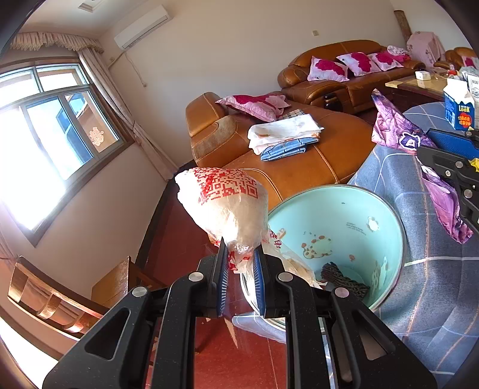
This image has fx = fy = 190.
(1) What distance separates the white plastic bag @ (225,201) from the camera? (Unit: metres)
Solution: roughly 0.106 m
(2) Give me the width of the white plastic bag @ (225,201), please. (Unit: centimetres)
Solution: roughly 4.6 cm
